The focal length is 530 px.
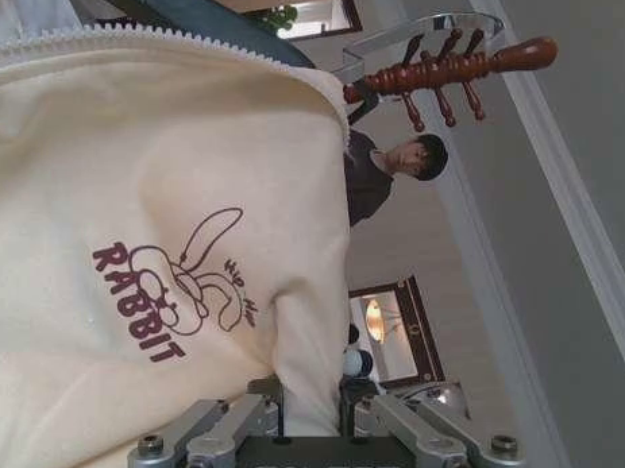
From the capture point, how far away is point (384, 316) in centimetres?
364.4

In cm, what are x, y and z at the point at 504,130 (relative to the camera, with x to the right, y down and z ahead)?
(119.8, -64.7, 342.4)

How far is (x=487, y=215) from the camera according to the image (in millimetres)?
3852

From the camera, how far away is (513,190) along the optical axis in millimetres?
3424

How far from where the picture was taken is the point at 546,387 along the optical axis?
340.2cm

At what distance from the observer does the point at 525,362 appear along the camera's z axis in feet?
11.70

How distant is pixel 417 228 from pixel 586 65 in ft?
5.20

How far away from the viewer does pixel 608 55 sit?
2598mm

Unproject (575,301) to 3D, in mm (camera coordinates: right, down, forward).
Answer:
(1441, 374, 2945)

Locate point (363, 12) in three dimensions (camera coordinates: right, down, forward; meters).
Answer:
(0.453, -1.980, 4.891)

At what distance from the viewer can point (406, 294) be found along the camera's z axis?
3.71 m

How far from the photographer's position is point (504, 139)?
3.44m

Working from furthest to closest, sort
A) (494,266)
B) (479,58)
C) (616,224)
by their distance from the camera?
(494,266)
(616,224)
(479,58)

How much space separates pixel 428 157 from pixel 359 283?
1.74 m

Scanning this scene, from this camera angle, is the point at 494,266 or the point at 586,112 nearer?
the point at 586,112

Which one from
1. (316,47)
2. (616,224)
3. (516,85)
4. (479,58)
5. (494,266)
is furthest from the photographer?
(316,47)

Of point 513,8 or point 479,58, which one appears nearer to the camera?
point 479,58

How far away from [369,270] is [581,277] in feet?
4.63

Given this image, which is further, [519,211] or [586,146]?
[519,211]

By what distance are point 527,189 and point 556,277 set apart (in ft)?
1.83

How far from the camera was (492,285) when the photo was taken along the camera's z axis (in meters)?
3.81

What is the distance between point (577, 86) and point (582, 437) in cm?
198.1

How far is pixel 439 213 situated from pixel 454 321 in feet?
2.76
